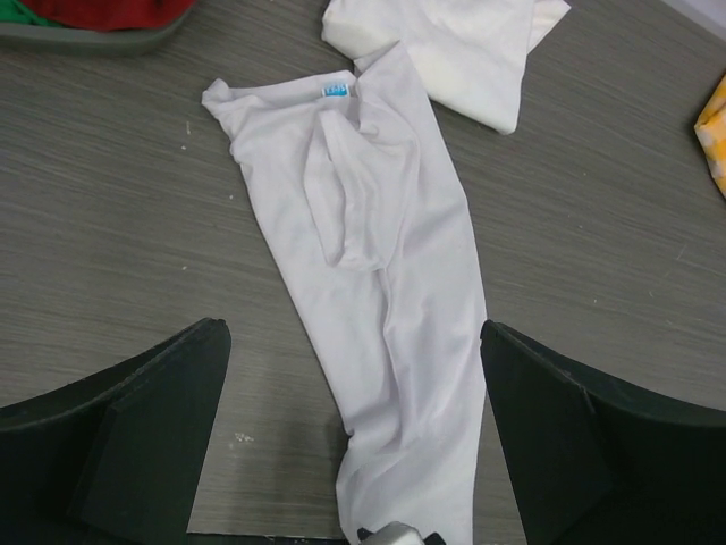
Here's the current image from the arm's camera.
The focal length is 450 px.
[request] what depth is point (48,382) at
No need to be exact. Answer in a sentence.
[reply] The z-distance from the camera to point (48,382) is 34 centimetres.
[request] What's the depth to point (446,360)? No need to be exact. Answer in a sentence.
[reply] Looking through the camera, point (446,360) is about 46 centimetres away.
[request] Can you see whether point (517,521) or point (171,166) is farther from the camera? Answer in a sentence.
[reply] Between point (517,521) and point (171,166), the greater distance from the camera belongs to point (517,521).
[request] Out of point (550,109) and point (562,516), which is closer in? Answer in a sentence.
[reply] Of point (550,109) and point (562,516), the shallower in depth is point (562,516).
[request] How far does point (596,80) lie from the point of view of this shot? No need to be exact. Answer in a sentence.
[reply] The estimated depth of point (596,80) from the camera is 54 centimetres.
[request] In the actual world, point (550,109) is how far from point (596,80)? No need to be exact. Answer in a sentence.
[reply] The actual distance between point (550,109) and point (596,80) is close to 8 centimetres.
